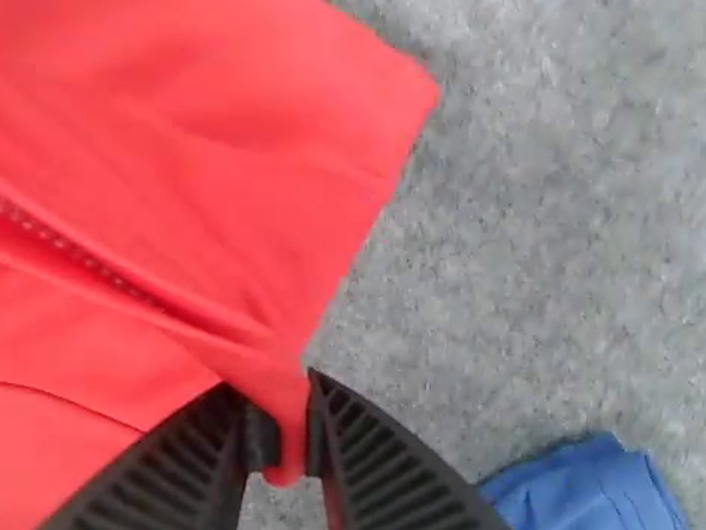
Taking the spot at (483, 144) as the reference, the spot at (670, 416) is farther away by 50 millimetres.
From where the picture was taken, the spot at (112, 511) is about 90 millimetres away.
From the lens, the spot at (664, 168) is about 302 millimetres away.
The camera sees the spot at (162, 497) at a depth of 95 millimetres.
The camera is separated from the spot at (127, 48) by 206 millimetres.
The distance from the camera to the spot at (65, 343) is 223 millimetres.
